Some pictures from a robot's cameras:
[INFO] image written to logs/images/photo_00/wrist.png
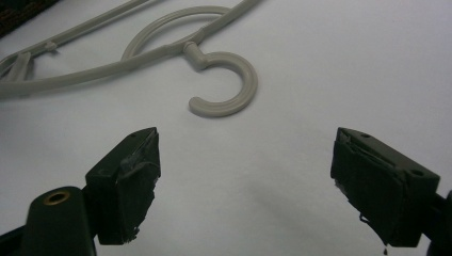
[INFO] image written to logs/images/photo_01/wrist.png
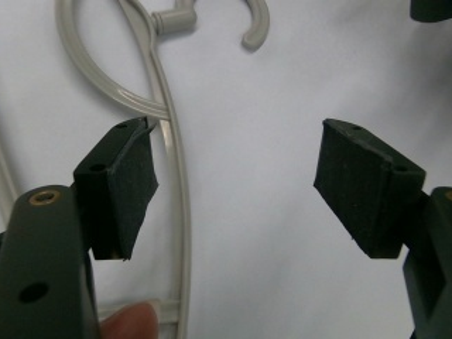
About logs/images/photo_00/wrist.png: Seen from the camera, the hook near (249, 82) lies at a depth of 19.4 cm.
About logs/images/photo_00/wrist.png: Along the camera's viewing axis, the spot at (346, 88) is 18.6 cm out.
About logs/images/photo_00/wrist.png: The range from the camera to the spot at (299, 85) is 19.1 cm.
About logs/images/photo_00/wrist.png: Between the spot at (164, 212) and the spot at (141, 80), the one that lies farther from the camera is the spot at (141, 80).
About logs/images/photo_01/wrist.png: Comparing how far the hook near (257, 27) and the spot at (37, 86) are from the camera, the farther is the hook near (257, 27).
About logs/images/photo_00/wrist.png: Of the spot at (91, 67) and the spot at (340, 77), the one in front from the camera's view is the spot at (340, 77).
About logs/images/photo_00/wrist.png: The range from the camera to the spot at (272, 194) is 15.1 cm.
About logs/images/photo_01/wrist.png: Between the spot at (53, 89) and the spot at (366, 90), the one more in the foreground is the spot at (53, 89).
